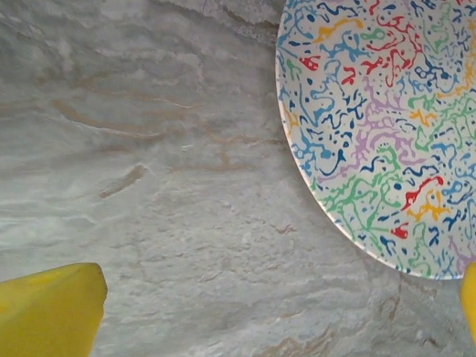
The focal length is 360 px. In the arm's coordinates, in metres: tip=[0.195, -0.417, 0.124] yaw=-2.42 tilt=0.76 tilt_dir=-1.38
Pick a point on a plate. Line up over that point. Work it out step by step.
Plate: pixel (416, 107)
Where the gripper would land: (197, 250)
Error right in the picture ≈ 0.149 m
Error up in the picture ≈ 0.093 m
Picture right, in the arm's axes = (cos(yaw), sin(yaw)) = (cos(-2.42), sin(-2.42)) = (-0.751, -0.661)
Picture up, in the arm's axes = (-sin(yaw), cos(yaw)) = (0.661, -0.751)
Move = error right × picture right + error up × picture up = 0.149 × (-0.751, -0.661) + 0.093 × (0.661, -0.751) = (-0.050, -0.168) m
Goal = tip + move = (0.195, -0.417) + (-0.050, -0.168) = (0.145, -0.585) m
Length of the move = √((-0.050)² + (-0.168)²) = 0.175 m
Lined up before moving (within 0.02 m)? 0.175 ≥ 0.02, so no
